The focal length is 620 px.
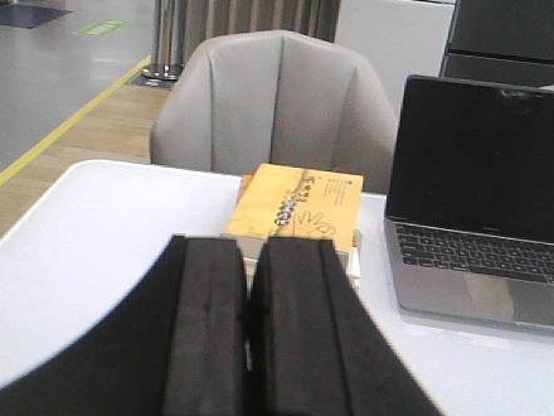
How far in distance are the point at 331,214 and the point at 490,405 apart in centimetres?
26.2

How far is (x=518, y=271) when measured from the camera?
0.805 metres

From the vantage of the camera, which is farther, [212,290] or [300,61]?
[300,61]

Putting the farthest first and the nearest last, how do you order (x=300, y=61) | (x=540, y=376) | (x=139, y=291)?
(x=300, y=61) > (x=540, y=376) > (x=139, y=291)

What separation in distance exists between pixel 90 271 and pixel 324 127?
2.102 feet

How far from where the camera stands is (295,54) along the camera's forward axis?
3.992ft

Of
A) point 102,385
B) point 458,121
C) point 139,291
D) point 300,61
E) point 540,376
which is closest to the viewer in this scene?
point 102,385

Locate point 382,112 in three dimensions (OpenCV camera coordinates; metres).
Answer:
(0.200, -0.181, 1.172)

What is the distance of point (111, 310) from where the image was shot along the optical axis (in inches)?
3.57

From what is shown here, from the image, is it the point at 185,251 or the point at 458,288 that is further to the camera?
the point at 458,288

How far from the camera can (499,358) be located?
0.665 m

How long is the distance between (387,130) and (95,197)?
0.560 meters

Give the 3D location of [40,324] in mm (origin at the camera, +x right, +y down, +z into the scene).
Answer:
(-235, 115, 626)

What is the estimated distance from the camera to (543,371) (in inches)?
25.87

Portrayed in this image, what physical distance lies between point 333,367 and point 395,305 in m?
0.663

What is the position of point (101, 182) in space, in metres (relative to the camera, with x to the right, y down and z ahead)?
(-0.263, -0.038, 0.916)

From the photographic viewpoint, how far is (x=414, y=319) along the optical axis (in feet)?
2.318

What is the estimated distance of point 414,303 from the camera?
717 millimetres

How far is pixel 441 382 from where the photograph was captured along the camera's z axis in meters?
0.624

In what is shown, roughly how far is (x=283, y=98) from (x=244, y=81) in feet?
0.291

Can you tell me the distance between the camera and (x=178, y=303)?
9.4 cm

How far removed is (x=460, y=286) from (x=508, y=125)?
24.1 cm
